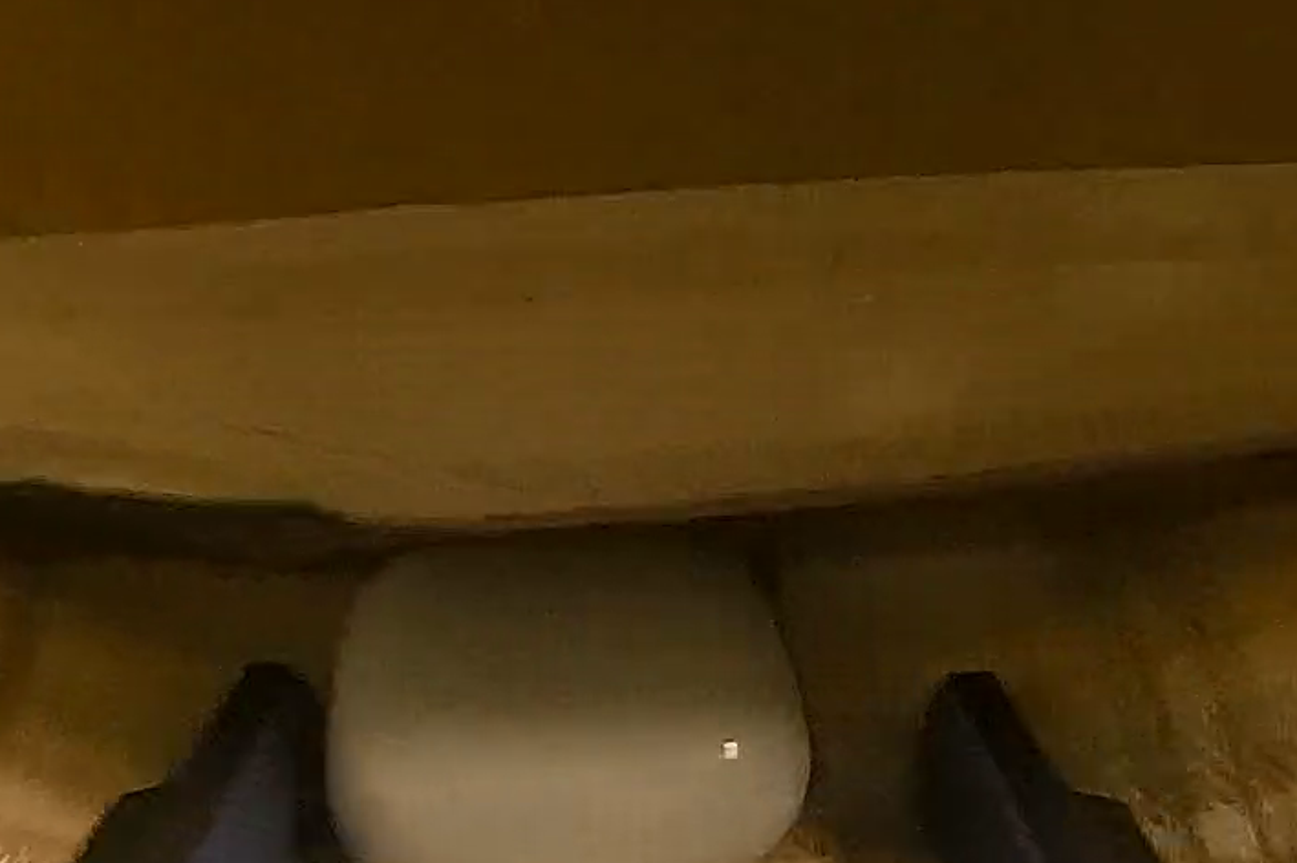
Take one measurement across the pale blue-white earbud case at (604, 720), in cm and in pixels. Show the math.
Real span ≈ 4.4 cm
Opposite edges: (326, 743), (802, 704)
Apparent span = √((802 − 326)² + (743 − 704)²) = 478 px
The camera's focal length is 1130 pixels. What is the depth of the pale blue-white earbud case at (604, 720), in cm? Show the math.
Distance from the camera = focal length × real span ÷ apparent span = 1130 × 4.4 ÷ 478 = 10.4 cm
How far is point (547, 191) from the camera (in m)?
0.062
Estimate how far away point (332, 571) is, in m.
0.118
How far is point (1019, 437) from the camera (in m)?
0.088
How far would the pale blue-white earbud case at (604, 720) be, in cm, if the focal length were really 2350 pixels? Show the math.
Distance from the camera = focal length × real span ÷ apparent span = 2350 × 4.4 ÷ 478 = 21.6 cm
